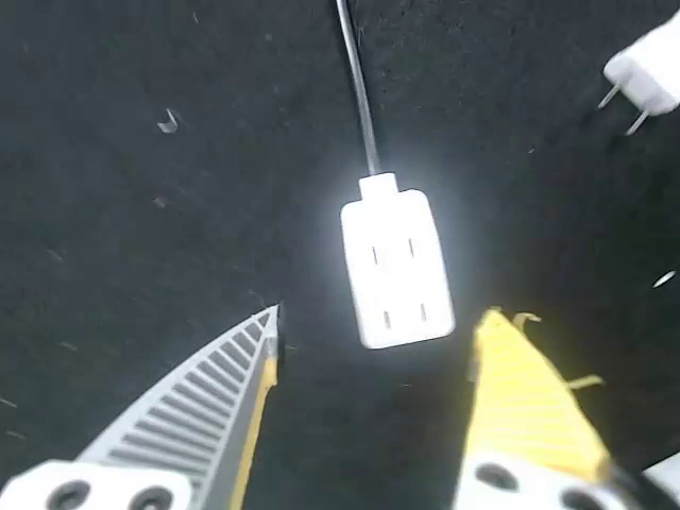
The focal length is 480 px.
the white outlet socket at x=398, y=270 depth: 15.1 cm
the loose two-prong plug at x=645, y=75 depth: 14.7 cm
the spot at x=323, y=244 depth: 16.2 cm
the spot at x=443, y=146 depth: 15.5 cm
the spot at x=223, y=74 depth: 15.7 cm
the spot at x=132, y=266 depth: 16.9 cm
